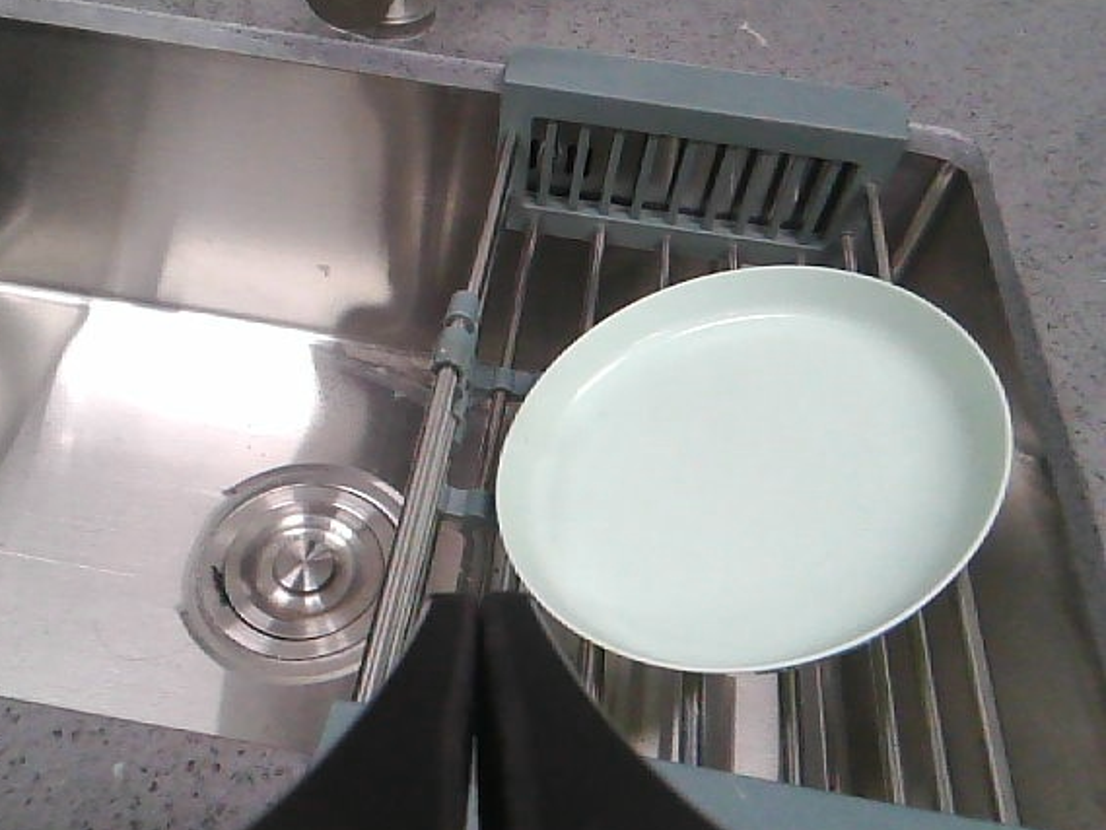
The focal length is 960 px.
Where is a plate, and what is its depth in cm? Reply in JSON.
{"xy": [759, 463], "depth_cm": 37.5}
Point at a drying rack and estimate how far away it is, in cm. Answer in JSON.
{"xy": [714, 185], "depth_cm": 49.9}
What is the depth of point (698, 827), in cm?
7.0
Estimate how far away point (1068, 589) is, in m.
0.319
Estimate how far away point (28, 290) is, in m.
0.648
